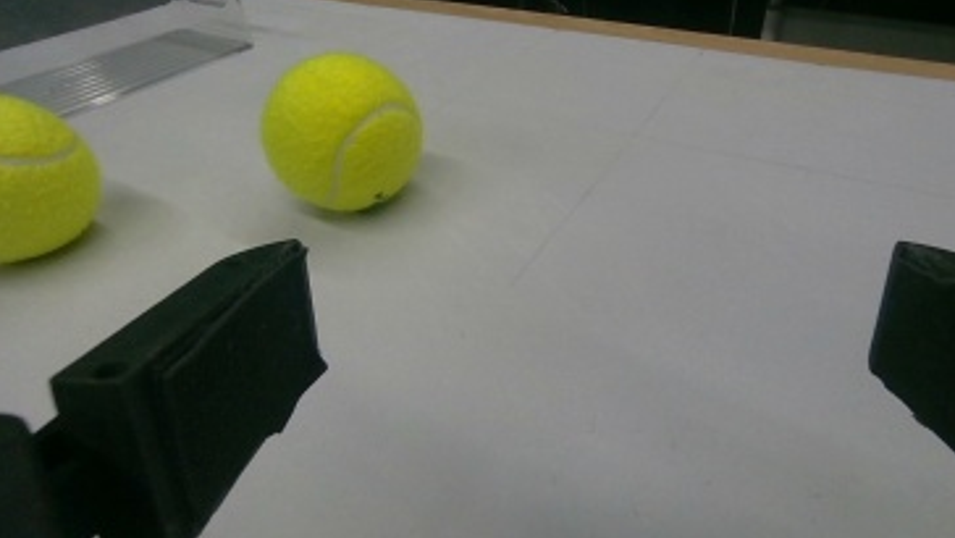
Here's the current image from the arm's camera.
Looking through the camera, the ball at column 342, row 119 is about 0.217 m away.
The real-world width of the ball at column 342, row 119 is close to 0.061 m.
